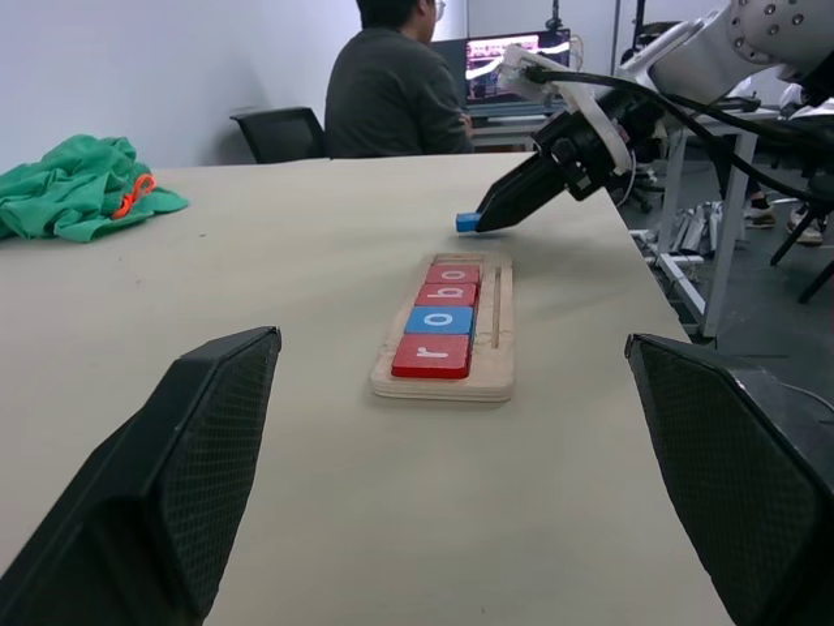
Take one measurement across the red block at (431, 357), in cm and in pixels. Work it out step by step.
True size ≈ 3.2 cm
Opposite edges: (395, 357), (469, 357)
Size in the image = 469 - 395 = 74 px
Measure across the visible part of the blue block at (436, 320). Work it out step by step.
True size ≈ 3.1 cm
Opposite edges: (408, 320), (472, 320)
Size in the image = 472 - 408 = 64 px
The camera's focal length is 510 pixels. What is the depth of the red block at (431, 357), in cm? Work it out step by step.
Distance from the camera = focal length * true size / size in the image = 510 * 3.2 / 74 = 22.1 cm
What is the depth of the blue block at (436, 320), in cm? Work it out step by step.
Distance from the camera = focal length * true size / size in the image = 510 * 3.1 / 64 = 24.7 cm
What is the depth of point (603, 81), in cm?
30.7
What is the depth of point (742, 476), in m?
0.07
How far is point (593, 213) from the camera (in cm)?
43.3
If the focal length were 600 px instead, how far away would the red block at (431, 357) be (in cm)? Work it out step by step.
Distance from the camera = focal length * true size / size in the image = 600 * 3.2 / 74 = 25.9 cm
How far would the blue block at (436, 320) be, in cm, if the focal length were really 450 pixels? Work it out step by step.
Distance from the camera = focal length * true size / size in the image = 450 * 3.1 / 64 = 21.8 cm
